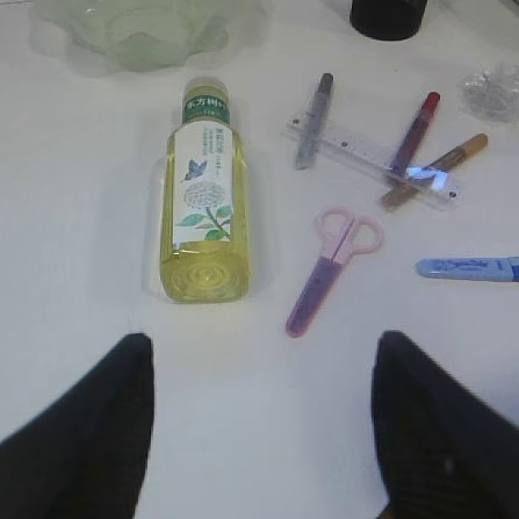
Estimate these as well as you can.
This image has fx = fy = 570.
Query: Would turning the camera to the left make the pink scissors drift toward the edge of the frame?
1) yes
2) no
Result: 1
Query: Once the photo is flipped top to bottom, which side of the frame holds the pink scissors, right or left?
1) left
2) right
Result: 2
